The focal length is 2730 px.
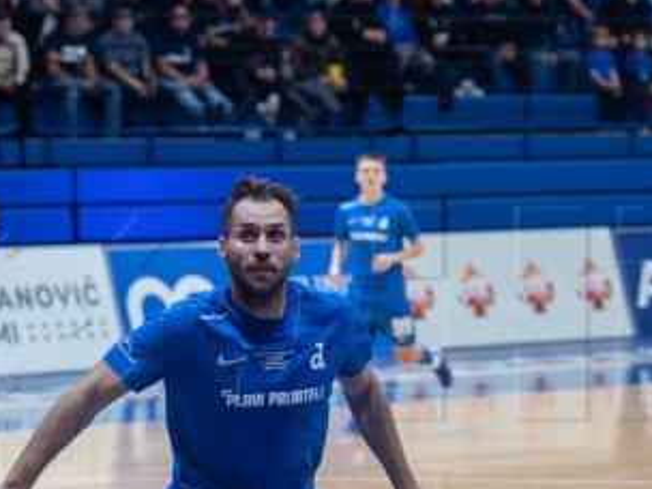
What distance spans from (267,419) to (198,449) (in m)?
0.22

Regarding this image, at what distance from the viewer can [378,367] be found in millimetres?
27283

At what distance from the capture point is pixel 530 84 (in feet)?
100

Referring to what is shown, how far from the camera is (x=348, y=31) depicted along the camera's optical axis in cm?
2907

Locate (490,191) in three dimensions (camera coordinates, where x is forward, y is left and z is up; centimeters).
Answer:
(2939, -177, 57)

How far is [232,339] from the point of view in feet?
25.4

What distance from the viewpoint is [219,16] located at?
28.2 m

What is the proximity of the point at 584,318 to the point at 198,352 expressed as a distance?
71.2 ft

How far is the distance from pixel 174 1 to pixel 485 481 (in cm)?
1164

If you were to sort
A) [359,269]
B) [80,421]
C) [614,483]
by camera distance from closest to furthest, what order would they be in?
[80,421], [614,483], [359,269]

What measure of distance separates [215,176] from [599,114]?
5370 mm

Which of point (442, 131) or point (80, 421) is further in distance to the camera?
point (442, 131)

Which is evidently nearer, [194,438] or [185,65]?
[194,438]

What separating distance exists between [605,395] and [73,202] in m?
6.32

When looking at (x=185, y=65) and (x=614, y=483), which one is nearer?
(x=614, y=483)

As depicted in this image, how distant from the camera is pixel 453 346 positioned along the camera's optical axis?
28.1 m

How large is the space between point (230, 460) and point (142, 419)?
14.4 meters

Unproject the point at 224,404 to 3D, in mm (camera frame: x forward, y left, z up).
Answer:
(7757, 288, -453)

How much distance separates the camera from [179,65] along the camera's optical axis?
28.0 meters

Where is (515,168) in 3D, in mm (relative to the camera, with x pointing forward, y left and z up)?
(29647, -2061, 829)

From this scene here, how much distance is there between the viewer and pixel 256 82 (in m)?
28.4

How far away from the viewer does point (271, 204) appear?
761cm

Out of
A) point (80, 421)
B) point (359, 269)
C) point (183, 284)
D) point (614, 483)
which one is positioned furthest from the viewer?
point (183, 284)
